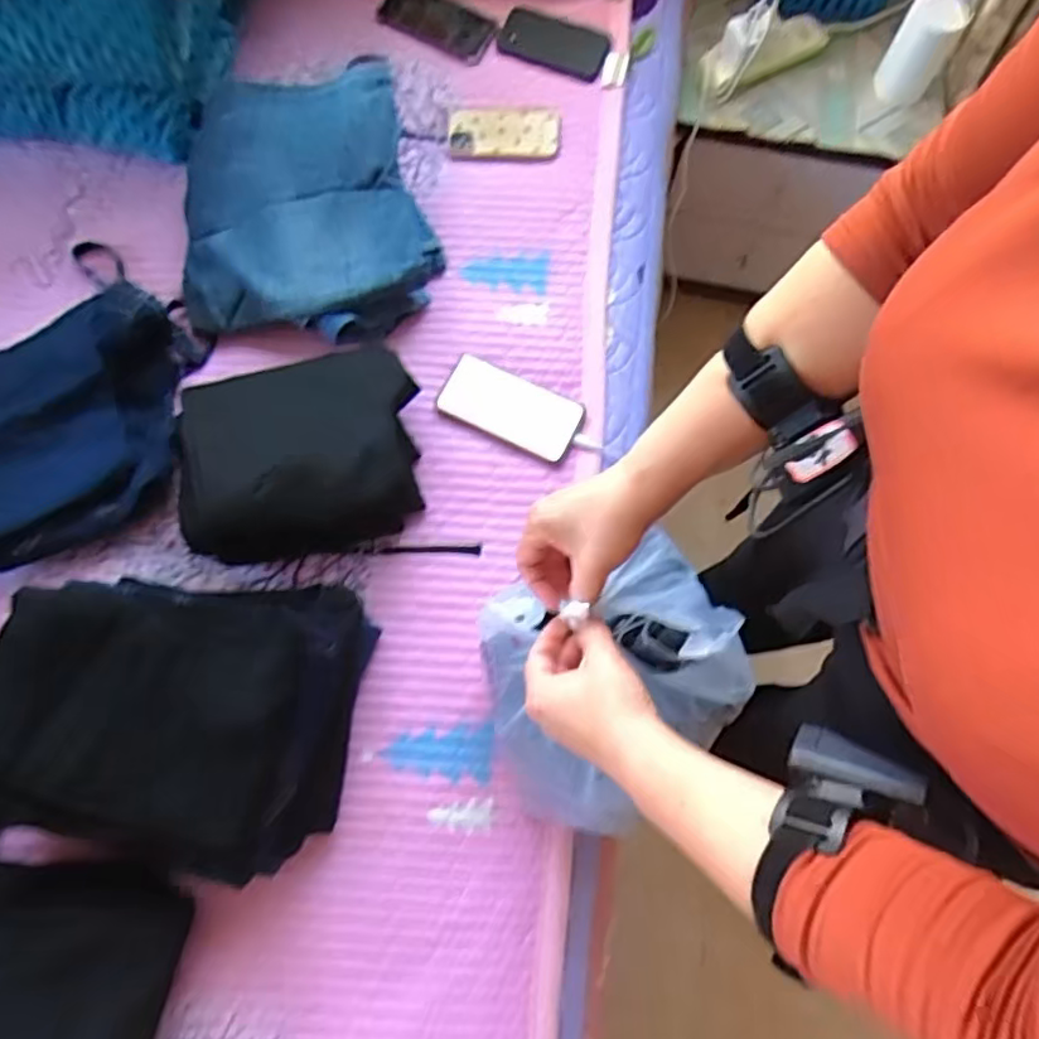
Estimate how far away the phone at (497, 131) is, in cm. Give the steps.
Edge pixels: (447, 134), (560, 134)
Actual size across the line of sight: about 14.8 cm
Size in pixels = 560 - 447 = 113 px
Focal length: about 740 px
Distance = focal length * actual size / size in pixels = 740 * 14.8 / 113 = 96.9 cm
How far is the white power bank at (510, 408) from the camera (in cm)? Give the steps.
Edge pixels: (446, 380), (574, 438)
Actual size across the line of sight: about 16.1 cm
Size in pixels = sqrt((574 - 446)^2 + (438 - 380)^2) = 141 px
Distance = focal length * actual size / size in pixels = 740 * 16.1 / 141 = 84.5 cm
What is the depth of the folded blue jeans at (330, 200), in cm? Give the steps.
Edge pixels: (366, 58), (366, 339)
Actual size across the line of sight: about 33.2 cm
Size in pixels = 339 - 58 = 281 px
Distance = focal length * actual size / size in pixels = 740 * 33.2 / 281 = 87.4 cm
